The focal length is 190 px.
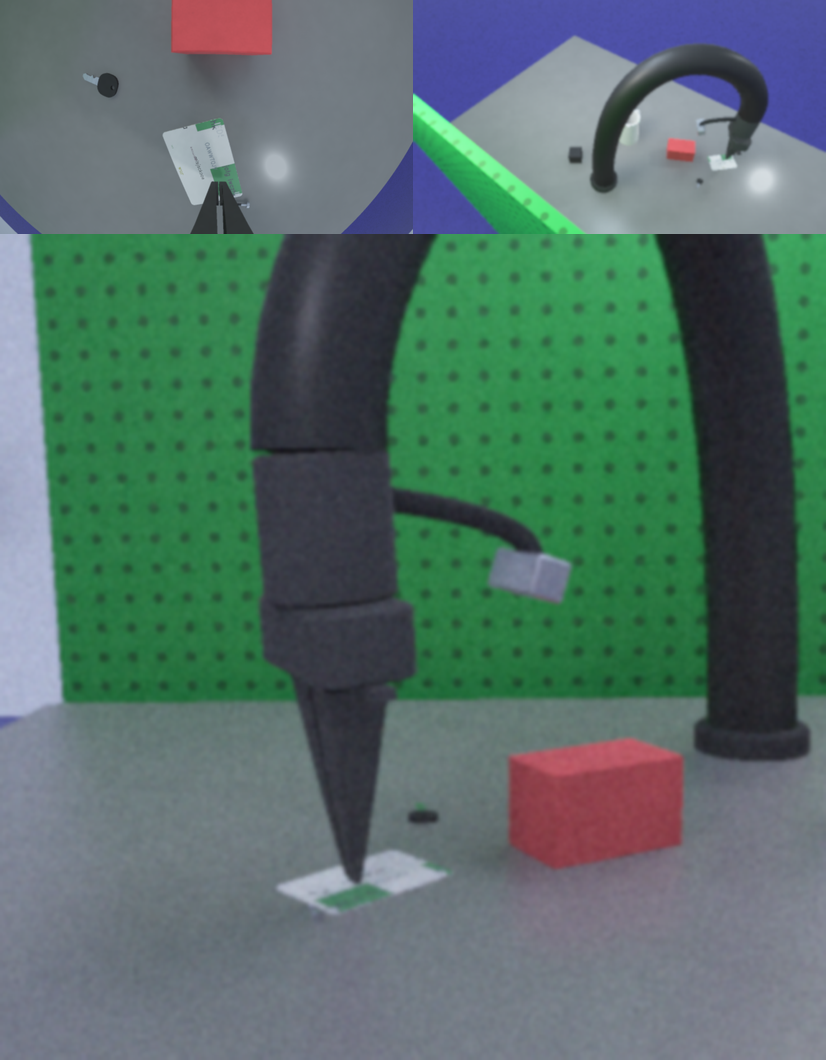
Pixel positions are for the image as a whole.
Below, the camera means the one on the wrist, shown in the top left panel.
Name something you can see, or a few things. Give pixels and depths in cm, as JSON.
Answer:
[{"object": "key", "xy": [104, 83], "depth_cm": 15.0}, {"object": "bolt", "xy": [244, 204], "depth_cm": 18.0}, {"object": "card", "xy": [202, 158], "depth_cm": 16.9}]

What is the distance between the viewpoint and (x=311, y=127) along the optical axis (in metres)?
0.16

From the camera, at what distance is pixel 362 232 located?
56.38 inches

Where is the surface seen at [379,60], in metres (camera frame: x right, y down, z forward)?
(0.174, -0.057, 0.132)

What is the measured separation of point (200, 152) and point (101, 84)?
0.11m

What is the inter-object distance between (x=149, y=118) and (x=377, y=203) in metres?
2.34

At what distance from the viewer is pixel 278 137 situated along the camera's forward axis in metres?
0.16

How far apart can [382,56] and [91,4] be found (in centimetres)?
28.7

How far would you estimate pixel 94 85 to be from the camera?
15.3cm

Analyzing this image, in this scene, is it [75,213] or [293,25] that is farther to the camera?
[75,213]

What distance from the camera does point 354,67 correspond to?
0.451ft

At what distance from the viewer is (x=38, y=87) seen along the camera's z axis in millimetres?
156

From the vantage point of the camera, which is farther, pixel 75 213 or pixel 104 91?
pixel 75 213

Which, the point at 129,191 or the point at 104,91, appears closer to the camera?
the point at 104,91

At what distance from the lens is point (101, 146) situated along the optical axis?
0.565ft

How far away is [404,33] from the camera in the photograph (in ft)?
0.39

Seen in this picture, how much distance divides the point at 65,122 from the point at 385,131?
0.36 meters

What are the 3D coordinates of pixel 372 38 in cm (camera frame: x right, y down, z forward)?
(16.2, -7.7, 12.7)
